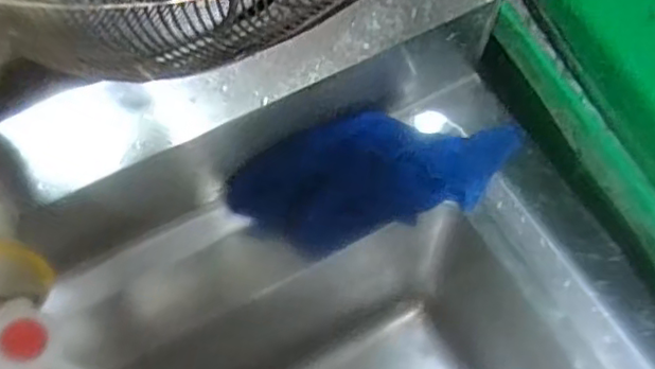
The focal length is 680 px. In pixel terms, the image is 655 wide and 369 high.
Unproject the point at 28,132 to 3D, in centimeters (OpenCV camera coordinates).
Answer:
(-17.3, -3.0, 39.4)

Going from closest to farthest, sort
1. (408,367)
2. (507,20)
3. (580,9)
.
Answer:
(580,9) < (507,20) < (408,367)

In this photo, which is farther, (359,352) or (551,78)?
(359,352)

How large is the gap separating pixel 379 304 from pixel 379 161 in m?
0.258

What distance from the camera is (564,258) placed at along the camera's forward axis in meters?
0.476

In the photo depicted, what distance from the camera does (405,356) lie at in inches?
27.54

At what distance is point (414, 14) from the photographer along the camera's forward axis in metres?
0.451

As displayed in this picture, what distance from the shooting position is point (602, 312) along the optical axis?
45.9 centimetres

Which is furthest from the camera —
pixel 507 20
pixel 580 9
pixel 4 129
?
pixel 507 20

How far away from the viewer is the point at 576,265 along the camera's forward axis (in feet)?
1.556

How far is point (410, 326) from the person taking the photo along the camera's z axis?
0.706m

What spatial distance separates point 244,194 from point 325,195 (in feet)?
0.193

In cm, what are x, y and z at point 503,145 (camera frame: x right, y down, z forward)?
(13.2, -2.9, 51.2)

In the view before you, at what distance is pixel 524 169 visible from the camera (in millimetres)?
509

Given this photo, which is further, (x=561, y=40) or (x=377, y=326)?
(x=377, y=326)

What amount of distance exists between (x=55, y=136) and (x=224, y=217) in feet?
0.454

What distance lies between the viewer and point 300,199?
492 millimetres

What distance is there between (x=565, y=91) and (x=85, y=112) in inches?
12.14

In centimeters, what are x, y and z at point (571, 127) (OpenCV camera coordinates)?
(16.4, -3.8, 45.8)

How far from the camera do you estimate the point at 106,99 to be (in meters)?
0.410

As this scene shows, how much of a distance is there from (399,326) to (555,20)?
367mm

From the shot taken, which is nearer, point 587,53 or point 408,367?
point 587,53

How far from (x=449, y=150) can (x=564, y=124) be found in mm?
81
